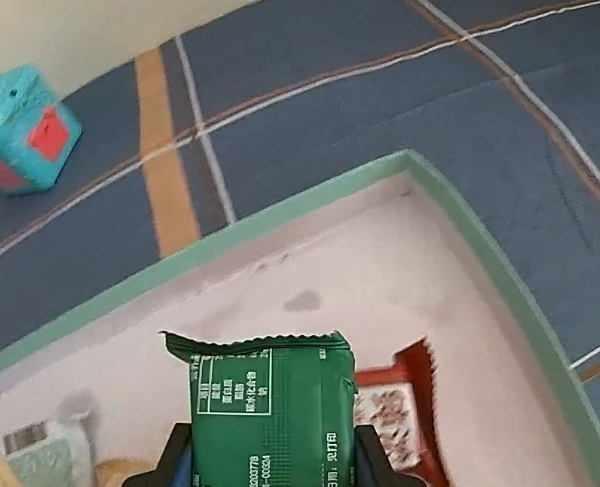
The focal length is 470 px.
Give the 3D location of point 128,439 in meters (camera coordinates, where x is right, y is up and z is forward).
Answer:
(-0.086, -0.097, 0.206)

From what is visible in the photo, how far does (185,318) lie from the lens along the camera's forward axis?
234 mm

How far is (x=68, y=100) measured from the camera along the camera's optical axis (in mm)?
409

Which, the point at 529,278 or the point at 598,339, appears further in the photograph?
the point at 529,278

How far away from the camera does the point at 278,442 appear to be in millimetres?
102

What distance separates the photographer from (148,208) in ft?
0.933

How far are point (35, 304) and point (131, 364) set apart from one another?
10.0 cm

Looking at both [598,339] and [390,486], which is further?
[598,339]

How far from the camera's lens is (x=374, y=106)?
28.0 cm

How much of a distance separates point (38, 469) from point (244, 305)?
5.35 inches

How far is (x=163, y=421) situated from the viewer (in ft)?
0.680

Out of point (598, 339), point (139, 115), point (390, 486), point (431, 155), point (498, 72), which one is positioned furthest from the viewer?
point (139, 115)

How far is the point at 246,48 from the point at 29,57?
0.213 m

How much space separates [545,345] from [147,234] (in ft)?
0.739

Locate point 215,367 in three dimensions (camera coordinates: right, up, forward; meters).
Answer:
(-0.021, -0.031, 0.112)

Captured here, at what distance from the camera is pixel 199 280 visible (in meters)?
0.237

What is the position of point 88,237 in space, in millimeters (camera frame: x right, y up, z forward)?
(-140, 7, 287)

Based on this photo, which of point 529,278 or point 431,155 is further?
point 431,155

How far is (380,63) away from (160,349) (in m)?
0.234

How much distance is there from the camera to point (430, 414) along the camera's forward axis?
6.09 inches

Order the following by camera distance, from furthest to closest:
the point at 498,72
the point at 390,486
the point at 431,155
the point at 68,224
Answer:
1. the point at 68,224
2. the point at 498,72
3. the point at 431,155
4. the point at 390,486

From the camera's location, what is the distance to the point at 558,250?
0.203m

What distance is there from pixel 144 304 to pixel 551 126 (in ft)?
0.835
